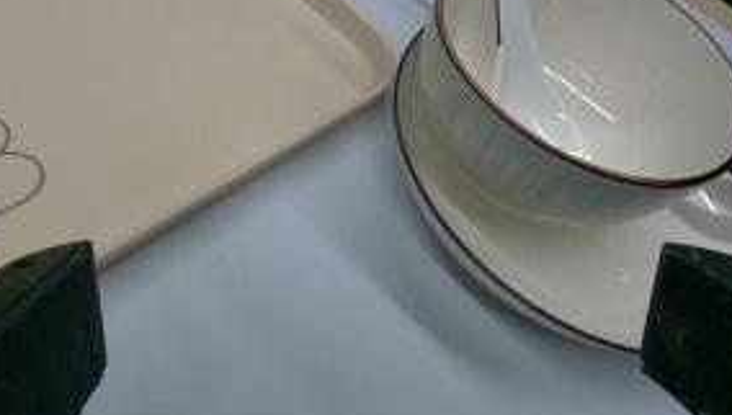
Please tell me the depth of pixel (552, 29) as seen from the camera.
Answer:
9.8 in
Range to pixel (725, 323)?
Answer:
3.1 in
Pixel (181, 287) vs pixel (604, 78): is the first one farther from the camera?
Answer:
No
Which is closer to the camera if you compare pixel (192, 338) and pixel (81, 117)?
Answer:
Pixel (192, 338)
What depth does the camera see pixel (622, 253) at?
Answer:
9.7 in
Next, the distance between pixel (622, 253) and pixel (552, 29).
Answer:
4.0 in
